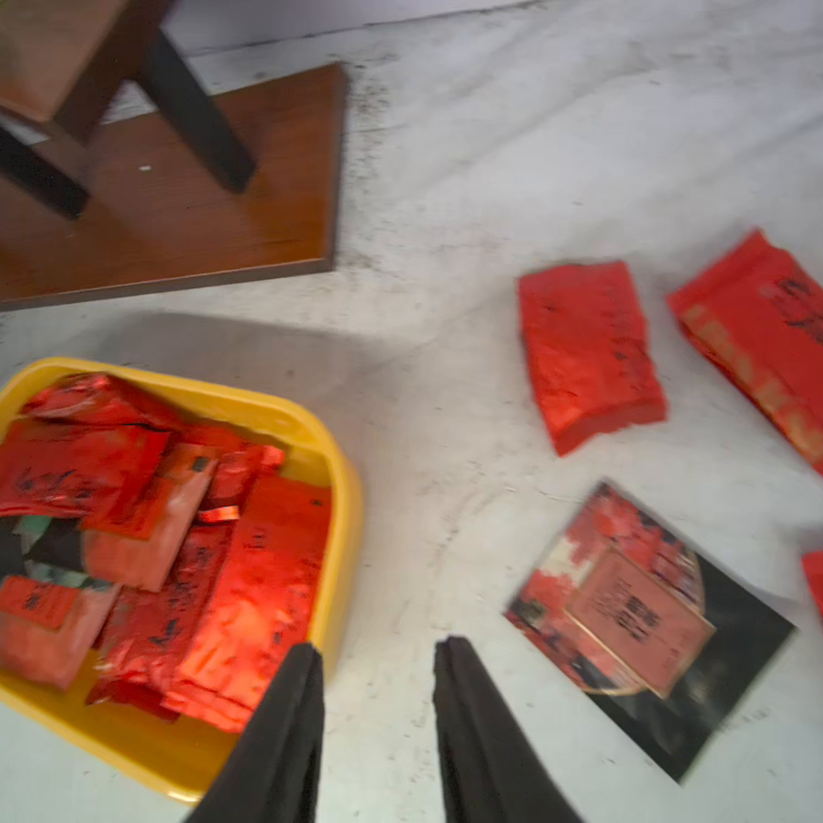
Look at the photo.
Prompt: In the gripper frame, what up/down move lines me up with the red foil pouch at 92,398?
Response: 2.4 centimetres down

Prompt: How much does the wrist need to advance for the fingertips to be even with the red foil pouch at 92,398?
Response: approximately 16.4 centimetres

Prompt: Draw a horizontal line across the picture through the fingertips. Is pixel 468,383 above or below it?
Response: above

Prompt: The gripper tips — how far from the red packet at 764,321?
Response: approximately 23.6 centimetres

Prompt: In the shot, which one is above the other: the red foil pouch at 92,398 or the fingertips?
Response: the red foil pouch at 92,398

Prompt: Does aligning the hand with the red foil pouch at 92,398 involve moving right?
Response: no

